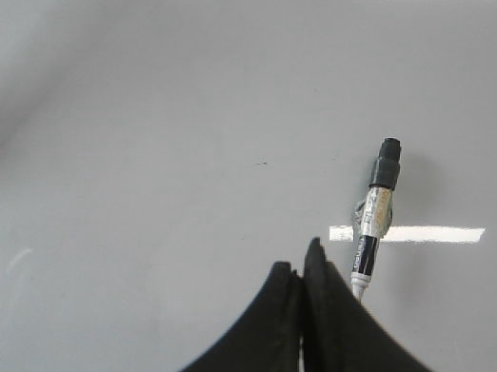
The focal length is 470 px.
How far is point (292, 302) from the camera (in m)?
0.10
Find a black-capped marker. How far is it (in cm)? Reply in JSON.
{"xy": [376, 214], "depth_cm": 34.7}
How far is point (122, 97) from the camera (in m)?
0.39
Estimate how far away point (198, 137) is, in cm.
38.1
